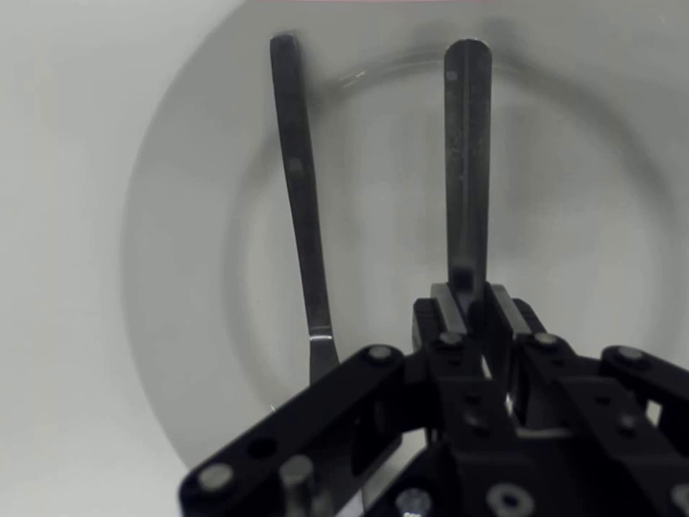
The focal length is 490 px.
How big is the depth gap between the knife at (x=301, y=187) and the silver fork at (x=468, y=158)? Answer: 25 mm
Measure the silver fork at (x=468, y=158) to the spot at pixel (x=566, y=319), straight line. Answer: 75 mm
Quick one: depth of the spot at pixel (x=601, y=100)? Answer: 170 mm
Depth-wise, how much farther is the spot at pixel (x=566, y=319) than the spot at pixel (x=488, y=496)? Answer: 115 mm
Compute the depth of the spot at pixel (x=120, y=73) in camera coordinates. Answer: 231 mm
Judging from the image, how far is the spot at pixel (x=387, y=124) from the knife at (x=301, y=187)? Answer: 43 mm
Estimate, in the real 3D scene, the distance from the spot at pixel (x=130, y=338) to the spot at pixel (x=120, y=73). Answer: 121 mm
